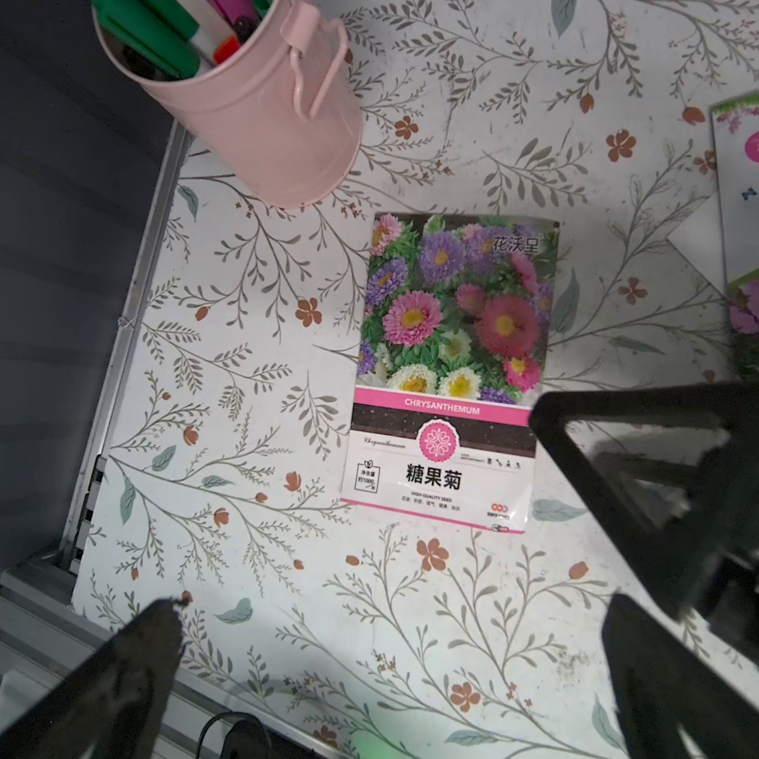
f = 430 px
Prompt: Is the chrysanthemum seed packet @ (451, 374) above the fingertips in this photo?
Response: yes

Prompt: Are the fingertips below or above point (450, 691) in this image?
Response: above

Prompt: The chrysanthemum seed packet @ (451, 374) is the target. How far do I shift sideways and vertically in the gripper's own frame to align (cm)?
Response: right: 4.3, down: 2.8

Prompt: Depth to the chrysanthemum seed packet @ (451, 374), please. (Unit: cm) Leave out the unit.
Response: 26.2

